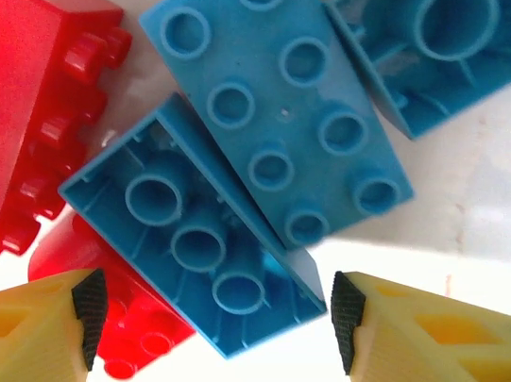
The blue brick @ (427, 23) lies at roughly 0.07 metres from the camera.
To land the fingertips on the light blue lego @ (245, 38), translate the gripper 0.00 metres right, 0.06 metres up and 0.00 metres forward.
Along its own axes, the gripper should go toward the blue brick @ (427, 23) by 0.04 metres right and 0.06 metres up.
